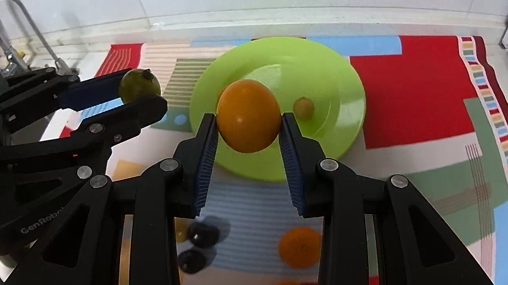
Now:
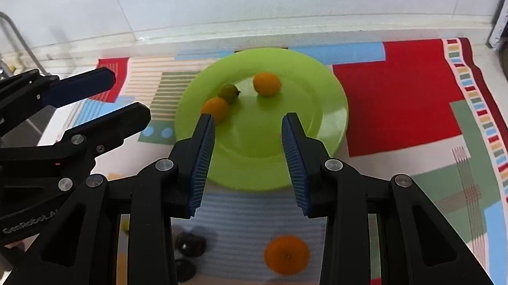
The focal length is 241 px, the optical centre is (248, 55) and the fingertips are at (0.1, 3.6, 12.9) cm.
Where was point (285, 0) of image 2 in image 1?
out of view
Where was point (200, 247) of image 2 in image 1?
[212, 237]
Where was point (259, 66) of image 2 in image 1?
[275, 56]
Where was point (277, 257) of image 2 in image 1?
[292, 249]
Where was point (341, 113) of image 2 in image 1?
[358, 105]
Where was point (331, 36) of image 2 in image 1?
[348, 27]
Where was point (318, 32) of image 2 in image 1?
[336, 22]
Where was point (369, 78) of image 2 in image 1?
[385, 71]
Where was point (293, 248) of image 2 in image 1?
[308, 241]
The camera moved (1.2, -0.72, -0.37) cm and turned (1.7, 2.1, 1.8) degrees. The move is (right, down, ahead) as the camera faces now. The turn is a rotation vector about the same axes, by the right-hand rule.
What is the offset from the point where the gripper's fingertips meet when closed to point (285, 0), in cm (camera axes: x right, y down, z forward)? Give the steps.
In image 1: out of view, so can't triangulate
Estimated depth ≈ 33.9 cm
Right of the camera ≈ 5.4 cm
Down from the camera ≈ -7.9 cm
Offset = (right, down, depth) − fingertips = (5.4, -7.9, 33.9) − (0.1, 3.6, 12.9) = (5.3, -11.5, 21.0) cm
Between the fingers? no
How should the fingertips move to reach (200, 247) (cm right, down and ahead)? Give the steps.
In image 1: (212, 237)
Lens distortion: too large to triangulate
Estimated depth ≈ 17.0 cm
Right of the camera ≈ -4.5 cm
Down from the camera ≈ 18.2 cm
Offset = (right, down, depth) − fingertips = (-4.5, 18.2, 17.0) − (0.1, 3.6, 12.9) = (-4.6, 14.6, 4.1) cm
Between the fingers? no
